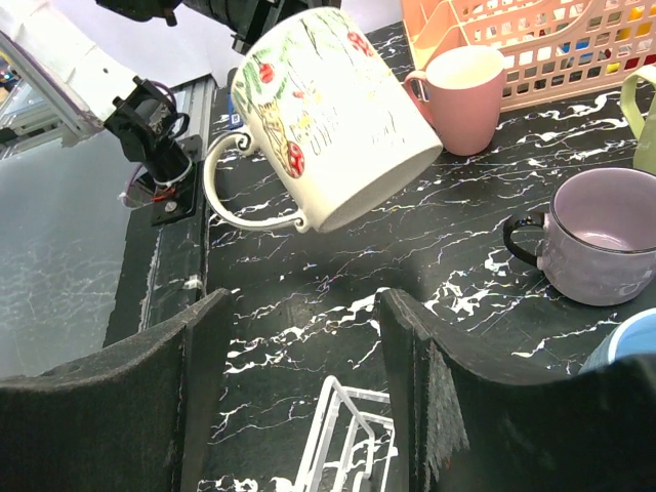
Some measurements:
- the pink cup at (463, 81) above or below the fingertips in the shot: Above.
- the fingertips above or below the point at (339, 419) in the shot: Above.
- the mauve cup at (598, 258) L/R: Right.
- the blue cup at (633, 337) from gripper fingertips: 240 millimetres.
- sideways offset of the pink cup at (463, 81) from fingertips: 166 millimetres to the right.
